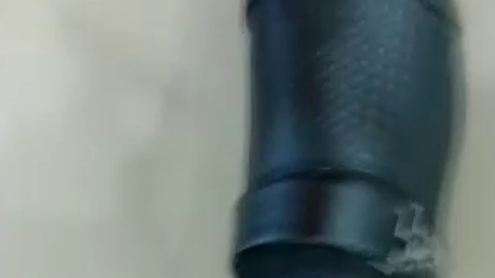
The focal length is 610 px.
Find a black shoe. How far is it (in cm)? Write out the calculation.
Position in the image: (353, 21)
Edges: (247, 172), (443, 182)
Size in pixels = √((443 − 247)² + (182 − 172)²) = 196 px
Actual size ≈ 7.4 cm
Depth = focal length × actual size / size in pixels = 610 × 7.4 / 196 = 23.0 cm
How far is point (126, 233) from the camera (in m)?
0.324
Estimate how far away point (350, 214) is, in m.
0.197
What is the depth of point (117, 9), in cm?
28.8
